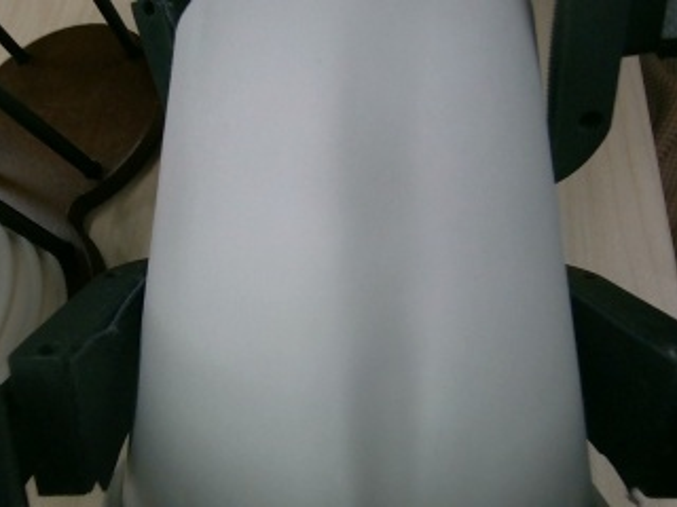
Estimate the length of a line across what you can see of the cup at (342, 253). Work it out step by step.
Actual span ≈ 5.7 cm
Edges: (151, 253), (561, 253)
Apparent span = 561 - 151 = 410 px
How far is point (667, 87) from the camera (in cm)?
21.4
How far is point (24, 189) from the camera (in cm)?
19.9
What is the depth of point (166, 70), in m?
0.10
